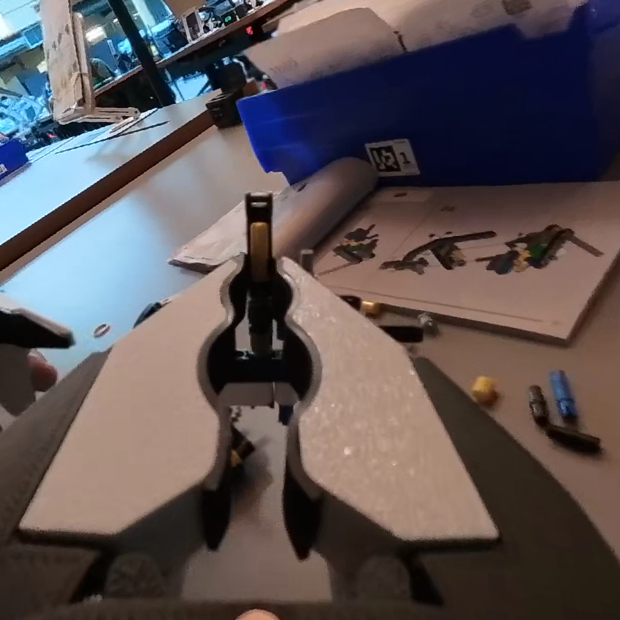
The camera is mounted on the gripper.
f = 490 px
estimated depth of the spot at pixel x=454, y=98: 0.31 meters.
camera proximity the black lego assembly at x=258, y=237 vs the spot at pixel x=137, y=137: The black lego assembly at x=258, y=237.
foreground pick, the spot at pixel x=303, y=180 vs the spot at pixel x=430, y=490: The spot at pixel x=430, y=490.
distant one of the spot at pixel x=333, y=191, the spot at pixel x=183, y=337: The spot at pixel x=333, y=191.
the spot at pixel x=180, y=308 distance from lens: 0.11 meters.
